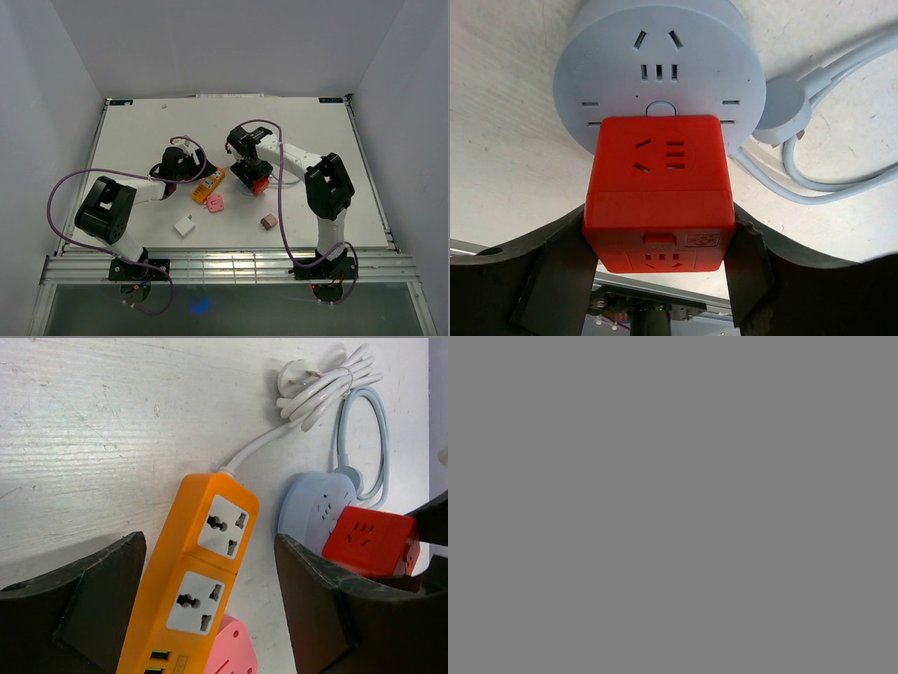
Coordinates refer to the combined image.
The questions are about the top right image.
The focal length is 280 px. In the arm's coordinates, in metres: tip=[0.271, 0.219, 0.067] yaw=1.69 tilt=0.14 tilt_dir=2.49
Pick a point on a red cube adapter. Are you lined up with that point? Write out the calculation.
Red cube adapter: at (659, 182)
Going straight down, the gripper lands at: (663, 202)
Error right in the picture ≈ -0.002 m
Error up in the picture ≈ 0.035 m
Picture right, in the arm's axes = (cos(yaw), sin(yaw)) = (cos(1.69), sin(1.69)) = (-0.119, 0.993)
Picture up, in the arm's axes = (-sin(yaw), cos(yaw)) = (-0.993, -0.119)
Move = error right · picture right + error up · picture up = -0.002 · (-0.119, 0.993) + 0.035 · (-0.993, -0.119) = (-0.035, -0.006) m
Goal = tip + move = (0.271, 0.219) + (-0.035, -0.006) = (0.236, 0.213) m
Distance to move = √((-0.035)² + (-0.006)²) = 0.036 m
Lined up (within 0.02 m)? 0.036 ≥ 0.02, so no
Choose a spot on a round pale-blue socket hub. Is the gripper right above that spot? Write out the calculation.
Round pale-blue socket hub: at (653, 57)
Going straight down, the gripper lands at: (663, 202)
Error right in the picture ≈ 0.000 m
Error up in the picture ≈ 0.073 m
Picture right, in the arm's axes = (cos(yaw), sin(yaw)) = (cos(1.69), sin(1.69)) = (-0.119, 0.993)
Picture up, in the arm's axes = (-sin(yaw), cos(yaw)) = (-0.993, -0.119)
Move = error right · picture right + error up · picture up = 0.000 · (-0.119, 0.993) + 0.073 · (-0.993, -0.119) = (-0.072, -0.009) m
Goal = tip + move = (0.271, 0.219) + (-0.072, -0.009) = (0.199, 0.210) m
Distance to move = √((-0.072)² + (-0.009)²) = 0.073 m
Lined up (within 0.02 m)? 0.073 ≥ 0.02, so no
